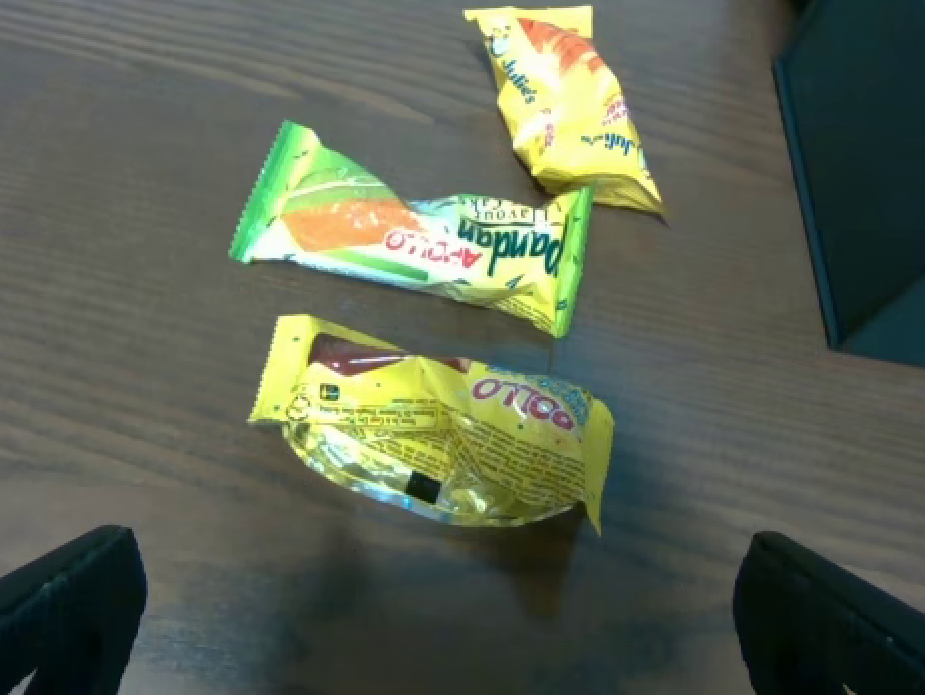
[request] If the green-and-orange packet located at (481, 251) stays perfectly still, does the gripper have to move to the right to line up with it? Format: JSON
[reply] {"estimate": true}
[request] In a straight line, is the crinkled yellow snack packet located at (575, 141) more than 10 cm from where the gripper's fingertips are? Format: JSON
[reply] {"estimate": true}
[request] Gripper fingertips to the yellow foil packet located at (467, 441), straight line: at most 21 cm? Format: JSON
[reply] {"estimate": true}
